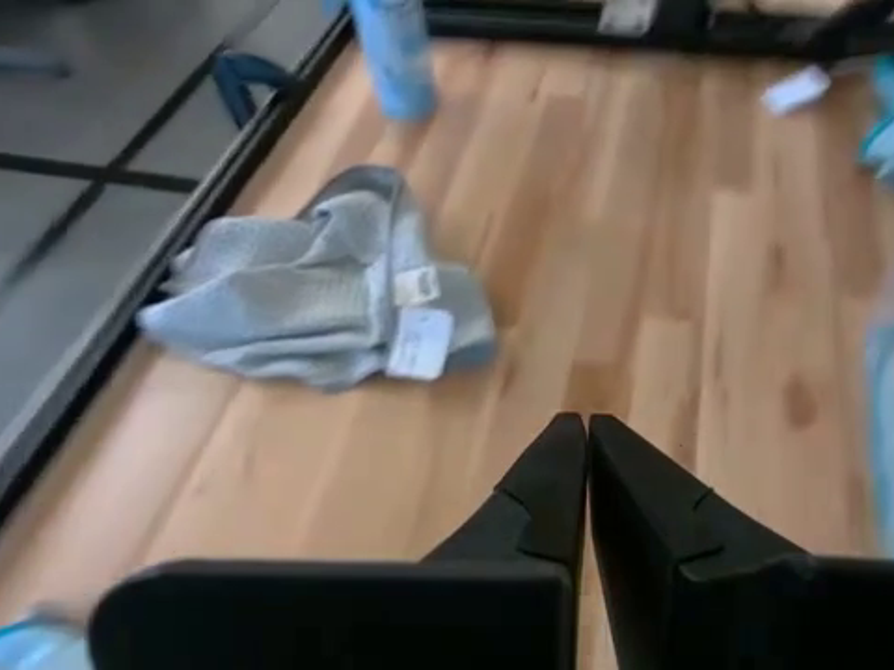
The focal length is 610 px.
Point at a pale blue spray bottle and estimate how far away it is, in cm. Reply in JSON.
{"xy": [395, 80], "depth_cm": 55.7}
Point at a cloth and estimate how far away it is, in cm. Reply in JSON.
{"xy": [276, 313], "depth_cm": 42.5}
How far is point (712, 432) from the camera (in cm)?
38.6
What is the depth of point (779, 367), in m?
0.411
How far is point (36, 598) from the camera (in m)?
0.346
